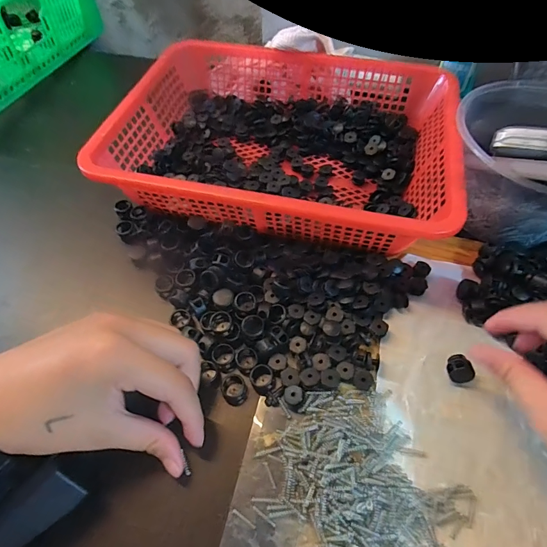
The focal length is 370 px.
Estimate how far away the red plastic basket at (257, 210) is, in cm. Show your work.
Edges: (77, 154), (465, 198)
True size ≈ 37.0 cm
Size in pixels = √((465 − 77)² + (198 − 154)²) = 390 px
Distance from the camera = focal length × true size / size in pixels = 370 × 37.0 / 390 = 35.1 cm
